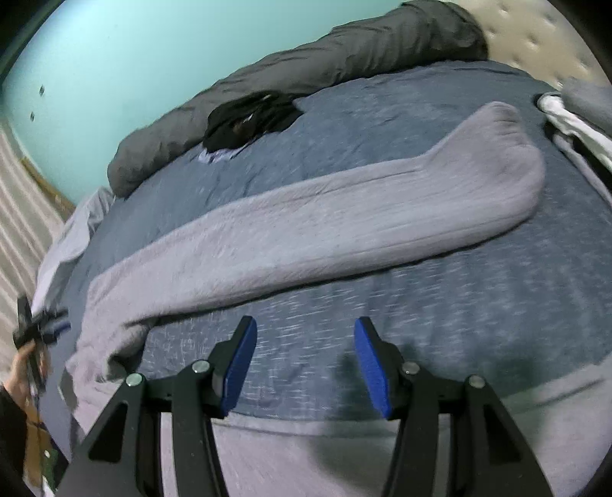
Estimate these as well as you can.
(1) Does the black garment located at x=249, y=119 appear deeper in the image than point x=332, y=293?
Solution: Yes.
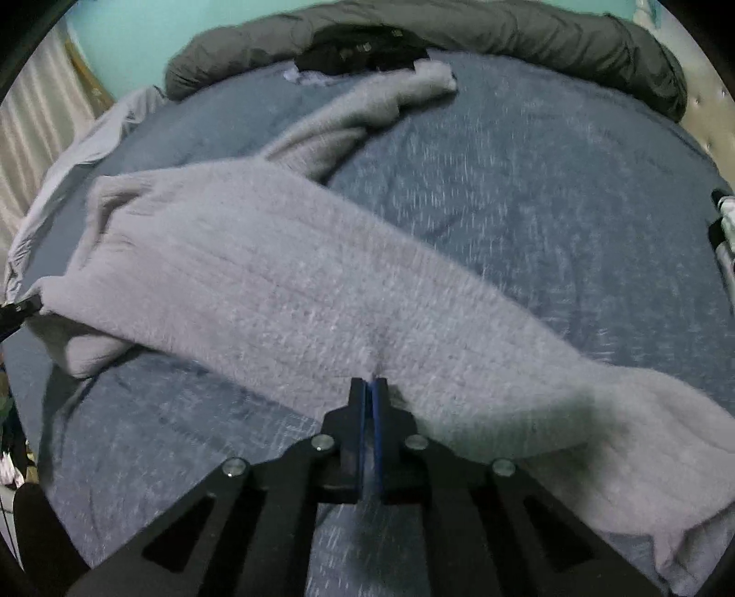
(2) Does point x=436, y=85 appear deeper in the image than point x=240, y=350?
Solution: Yes.
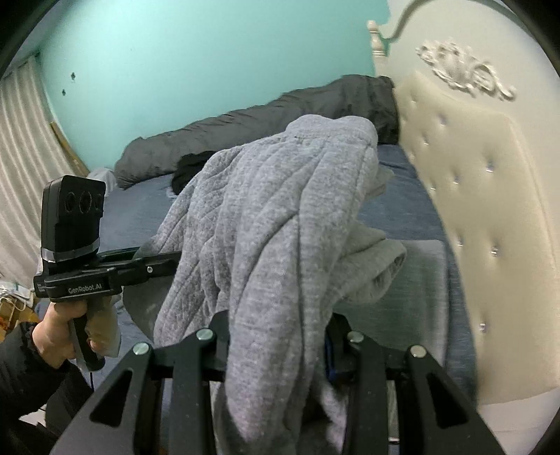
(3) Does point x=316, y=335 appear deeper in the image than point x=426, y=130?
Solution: No.
